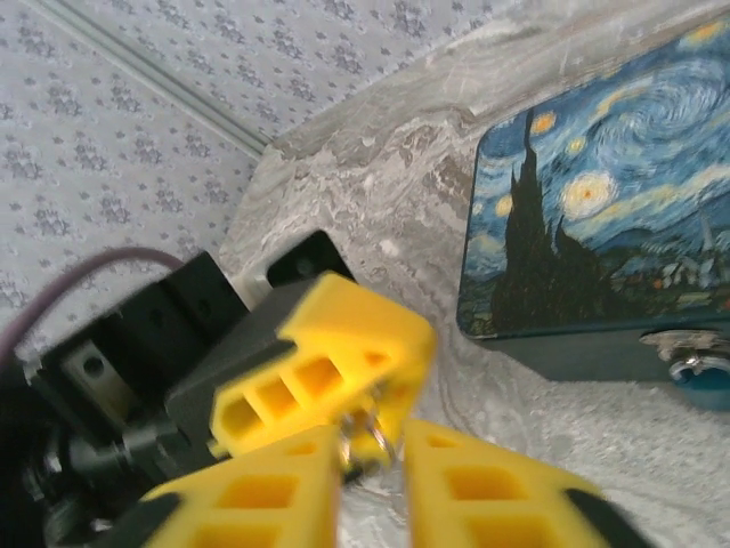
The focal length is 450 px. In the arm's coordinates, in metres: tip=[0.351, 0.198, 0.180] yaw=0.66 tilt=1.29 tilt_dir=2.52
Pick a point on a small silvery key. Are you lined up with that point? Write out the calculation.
Small silvery key: pixel (363, 434)
Where the gripper would land if lowered straight down: (654, 546)
Gap right in the image: about -0.022 m
Gap up in the image: about 0.014 m
Image right, in the arm's axes = (cos(yaw), sin(yaw)) = (cos(0.66), sin(0.66)) = (0.790, 0.613)
Image up, in the arm's axes = (-sin(yaw), cos(yaw)) = (-0.613, 0.790)
Move = gap right * image right + gap up * image up = -0.022 * (0.790, 0.613) + 0.014 * (-0.613, 0.790) = (-0.026, -0.002) m
Goal = tip + move = (0.351, 0.198) + (-0.026, -0.002) = (0.325, 0.196) m
Length of the move = sqrt((-0.026)^2 + (-0.002)^2) = 0.026 m
Lined up (within 0.02 m)? 0.026 >= 0.02, so no
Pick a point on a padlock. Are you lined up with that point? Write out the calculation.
Padlock: pixel (698, 375)
Where the gripper would land if lowered straight down: (654, 546)
Gap right in the image: about 0.047 m
Gap up in the image: about 0.046 m
Image right, in the arm's axes = (cos(yaw), sin(yaw)) = (cos(0.66), sin(0.66)) = (0.790, 0.613)
Image up, in the arm's axes = (-sin(yaw), cos(yaw)) = (-0.613, 0.790)
Move = gap right * image right + gap up * image up = 0.047 * (0.790, 0.613) + 0.046 * (-0.613, 0.790) = (0.009, 0.065) m
Goal = tip + move = (0.351, 0.198) + (0.009, 0.065) = (0.360, 0.263) m
Length of the move = sqrt(0.009^2 + 0.065^2) = 0.066 m
Lined up (within 0.02 m)? 0.066 >= 0.02, so no
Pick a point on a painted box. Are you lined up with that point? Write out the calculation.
Painted box: pixel (605, 194)
Where the gripper would land if lowered straight down: (654, 546)
Gap right in the image: about 0.053 m, ignoring height (the point only appears left of the landing spot because of the viewpoint)
Gap up in the image: about 0.108 m
Image right, in the arm's axes = (cos(yaw), sin(yaw)) = (cos(0.66), sin(0.66)) = (0.790, 0.613)
Image up, in the arm's axes = (-sin(yaw), cos(yaw)) = (-0.613, 0.790)
Move = gap right * image right + gap up * image up = 0.053 * (0.790, 0.613) + 0.108 * (-0.613, 0.790) = (-0.024, 0.118) m
Goal = tip + move = (0.351, 0.198) + (-0.024, 0.118) = (0.327, 0.316) m
Length of the move = sqrt((-0.024)^2 + 0.118^2) = 0.120 m
Lined up (within 0.02 m)? 0.120 >= 0.02, so no
